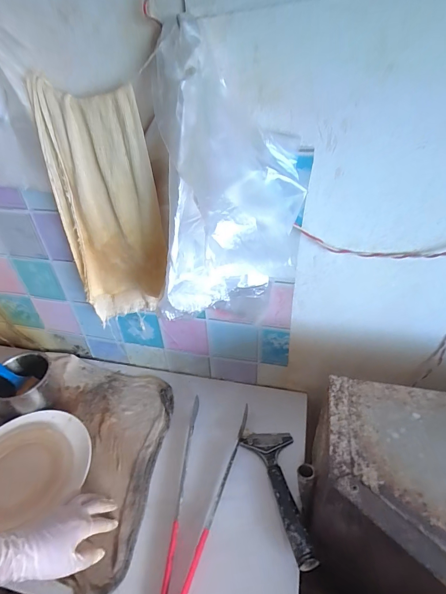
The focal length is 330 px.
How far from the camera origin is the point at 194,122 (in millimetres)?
340

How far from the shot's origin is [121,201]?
46.9 centimetres

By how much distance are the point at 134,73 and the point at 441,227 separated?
0.427 metres

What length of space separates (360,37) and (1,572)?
676 millimetres

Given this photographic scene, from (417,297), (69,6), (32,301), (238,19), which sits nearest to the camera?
(238,19)

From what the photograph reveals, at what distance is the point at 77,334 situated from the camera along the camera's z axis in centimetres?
76.6

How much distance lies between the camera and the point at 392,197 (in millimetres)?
410

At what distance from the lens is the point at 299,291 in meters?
0.530

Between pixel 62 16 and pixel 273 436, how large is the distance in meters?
0.693

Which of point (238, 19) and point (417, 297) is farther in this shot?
point (417, 297)

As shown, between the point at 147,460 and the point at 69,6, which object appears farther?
the point at 147,460

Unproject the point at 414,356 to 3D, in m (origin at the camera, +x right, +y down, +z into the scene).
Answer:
(0.324, 0.101, 0.558)

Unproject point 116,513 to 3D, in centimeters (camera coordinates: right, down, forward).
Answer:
(-17.1, 34.8, 53.3)

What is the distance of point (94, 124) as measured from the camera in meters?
0.405

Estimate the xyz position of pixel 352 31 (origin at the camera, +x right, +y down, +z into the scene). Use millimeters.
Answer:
(122, -249, 310)

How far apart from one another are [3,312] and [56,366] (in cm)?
18.1

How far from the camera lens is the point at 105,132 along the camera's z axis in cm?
40.9

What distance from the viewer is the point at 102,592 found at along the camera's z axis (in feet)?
1.491

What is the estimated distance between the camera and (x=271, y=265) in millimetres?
382

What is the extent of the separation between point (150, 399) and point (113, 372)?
0.133 meters

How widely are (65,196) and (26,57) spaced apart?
17.1cm

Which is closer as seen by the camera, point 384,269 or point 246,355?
point 384,269

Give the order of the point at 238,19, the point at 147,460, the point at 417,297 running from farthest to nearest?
the point at 147,460 > the point at 417,297 > the point at 238,19
